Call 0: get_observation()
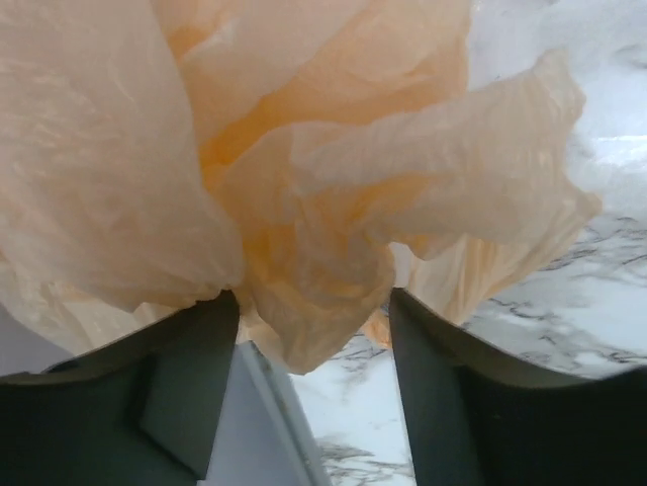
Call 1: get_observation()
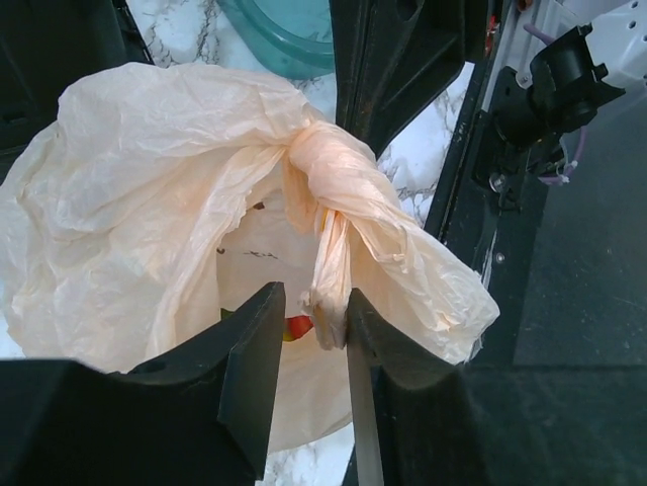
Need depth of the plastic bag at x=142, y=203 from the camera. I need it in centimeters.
18.2
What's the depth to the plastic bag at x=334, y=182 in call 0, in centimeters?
12.4
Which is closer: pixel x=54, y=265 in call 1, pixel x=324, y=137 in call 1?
pixel x=324, y=137 in call 1
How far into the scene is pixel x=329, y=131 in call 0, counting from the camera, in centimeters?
13.1
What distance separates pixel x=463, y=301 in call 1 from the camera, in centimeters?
14.5
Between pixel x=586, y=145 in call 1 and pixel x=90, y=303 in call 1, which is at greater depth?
pixel x=586, y=145 in call 1
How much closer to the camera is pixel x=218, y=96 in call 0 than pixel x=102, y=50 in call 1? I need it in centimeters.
8.1
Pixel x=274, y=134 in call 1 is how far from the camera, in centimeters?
15.7
